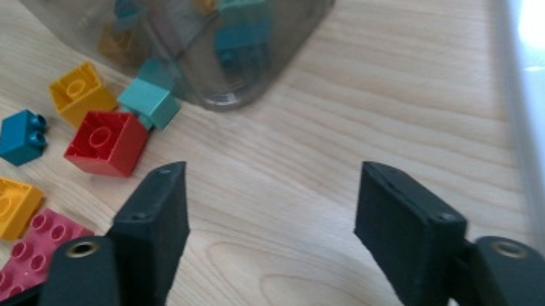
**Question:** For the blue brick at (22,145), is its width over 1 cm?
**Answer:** yep

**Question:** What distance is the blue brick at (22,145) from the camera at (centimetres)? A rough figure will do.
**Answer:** approximately 20 cm

